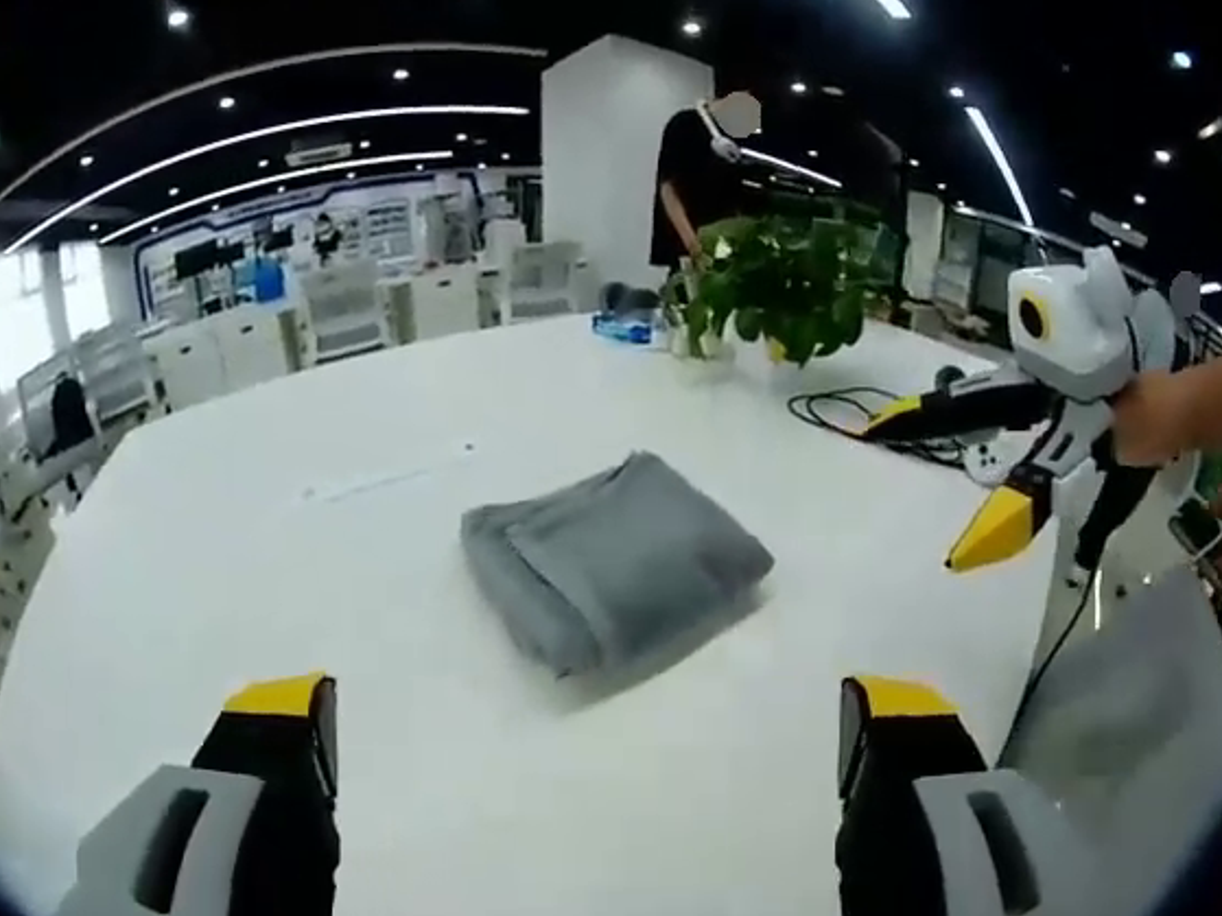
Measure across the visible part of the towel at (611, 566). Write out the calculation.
Actual size ~ 18.4 cm
Edges: (493, 607), (737, 523)
Size in the image = sqrt((737 - 493)**2 + (607 - 523)**2) = 258 px
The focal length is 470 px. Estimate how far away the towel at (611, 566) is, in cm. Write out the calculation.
Distance = focal length * actual size / size in the image = 470 * 18.4 / 258 = 33.5 cm
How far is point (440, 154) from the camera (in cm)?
458.8
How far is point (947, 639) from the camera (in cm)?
28.4
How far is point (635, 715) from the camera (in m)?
0.251
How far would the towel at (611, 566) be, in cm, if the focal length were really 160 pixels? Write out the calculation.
Distance = focal length * actual size / size in the image = 160 * 18.4 / 258 = 11.4 cm
